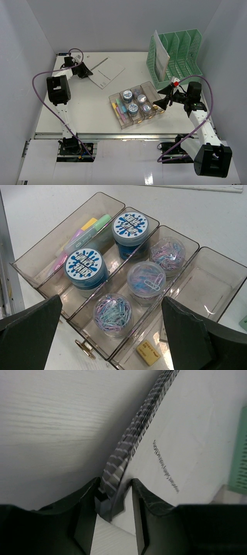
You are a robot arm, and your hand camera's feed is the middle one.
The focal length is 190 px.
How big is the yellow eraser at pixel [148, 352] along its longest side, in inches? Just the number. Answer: 1.3
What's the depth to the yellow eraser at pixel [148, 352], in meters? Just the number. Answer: 0.285
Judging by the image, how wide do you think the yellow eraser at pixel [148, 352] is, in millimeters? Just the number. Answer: 23
